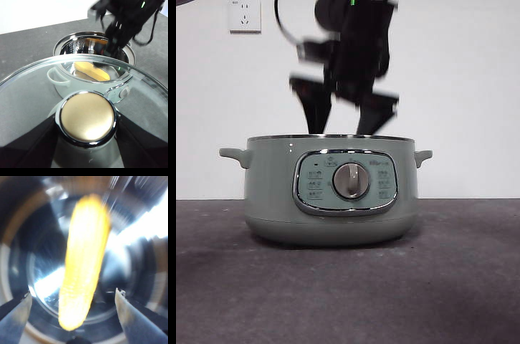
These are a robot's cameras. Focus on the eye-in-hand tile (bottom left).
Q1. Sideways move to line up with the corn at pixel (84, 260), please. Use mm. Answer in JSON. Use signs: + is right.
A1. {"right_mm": 9}

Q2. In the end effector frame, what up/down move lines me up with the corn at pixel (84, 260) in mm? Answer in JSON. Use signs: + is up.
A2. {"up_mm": 16}

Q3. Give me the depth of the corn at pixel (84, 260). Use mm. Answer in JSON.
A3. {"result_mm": 163}

